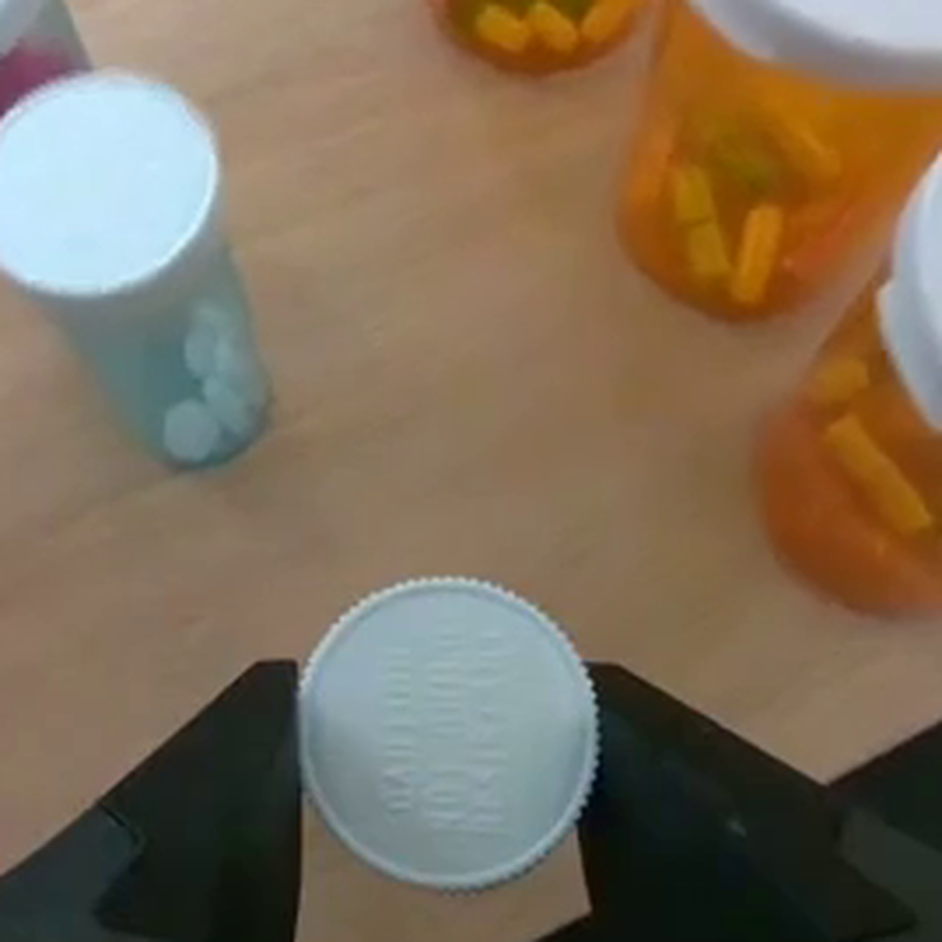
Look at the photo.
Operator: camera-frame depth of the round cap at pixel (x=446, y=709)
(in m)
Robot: 0.091 m from the camera.
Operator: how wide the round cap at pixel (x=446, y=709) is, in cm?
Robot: About 2.4 cm.
